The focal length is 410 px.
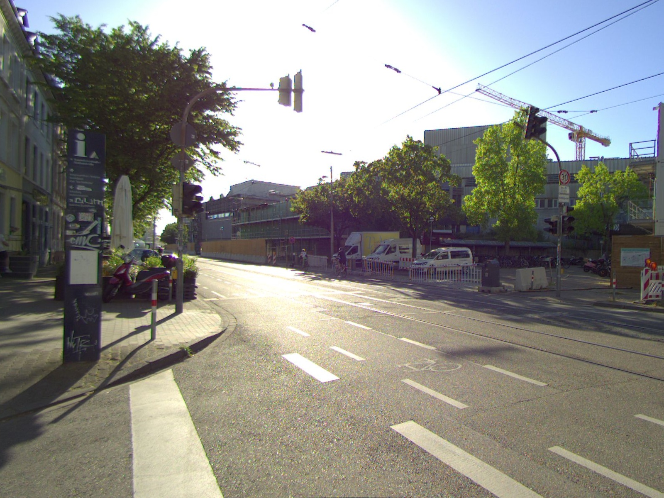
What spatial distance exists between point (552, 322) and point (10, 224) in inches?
906

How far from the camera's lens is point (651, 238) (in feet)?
60.4

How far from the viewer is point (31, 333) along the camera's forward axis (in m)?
6.70

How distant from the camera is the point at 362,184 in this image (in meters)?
31.2

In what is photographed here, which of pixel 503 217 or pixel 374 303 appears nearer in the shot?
pixel 374 303

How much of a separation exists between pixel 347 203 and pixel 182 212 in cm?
3250

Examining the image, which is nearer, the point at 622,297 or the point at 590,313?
the point at 590,313

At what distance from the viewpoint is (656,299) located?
42.6 feet

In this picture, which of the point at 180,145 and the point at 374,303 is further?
the point at 374,303

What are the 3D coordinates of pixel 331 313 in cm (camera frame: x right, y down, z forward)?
(-1, 152, 994)

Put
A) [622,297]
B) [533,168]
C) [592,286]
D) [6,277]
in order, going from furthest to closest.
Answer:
1. [533,168]
2. [592,286]
3. [6,277]
4. [622,297]

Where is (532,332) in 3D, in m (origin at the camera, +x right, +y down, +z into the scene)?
(4.01, 1.60, 7.93)

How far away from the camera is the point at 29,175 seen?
76.9 feet

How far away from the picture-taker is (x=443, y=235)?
5305 centimetres

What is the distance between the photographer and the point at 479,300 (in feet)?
43.5

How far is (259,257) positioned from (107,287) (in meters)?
40.5

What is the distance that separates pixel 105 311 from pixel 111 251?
3139 mm

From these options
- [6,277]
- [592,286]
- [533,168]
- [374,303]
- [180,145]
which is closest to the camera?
[180,145]

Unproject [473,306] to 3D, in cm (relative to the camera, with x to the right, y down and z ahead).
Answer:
(406, 159, 1151)

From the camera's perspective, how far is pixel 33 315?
825 centimetres

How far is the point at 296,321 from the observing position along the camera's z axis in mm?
8716

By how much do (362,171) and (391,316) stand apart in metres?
23.7

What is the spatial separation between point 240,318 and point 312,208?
32.2 m
